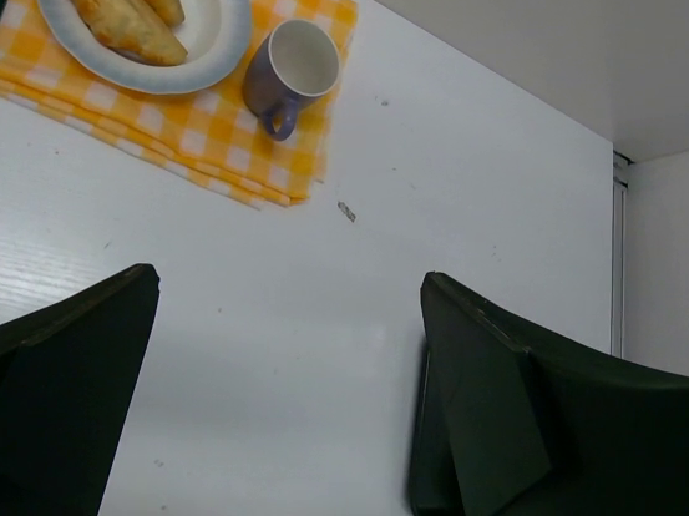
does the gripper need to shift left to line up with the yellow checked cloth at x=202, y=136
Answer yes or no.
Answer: yes
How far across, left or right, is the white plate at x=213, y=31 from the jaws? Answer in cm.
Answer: left: 9.8 cm
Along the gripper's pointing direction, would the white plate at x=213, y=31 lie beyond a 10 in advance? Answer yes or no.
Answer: yes
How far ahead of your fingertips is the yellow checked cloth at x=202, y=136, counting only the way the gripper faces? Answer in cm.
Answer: 31.7 cm
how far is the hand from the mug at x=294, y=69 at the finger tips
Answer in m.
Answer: 0.441 m
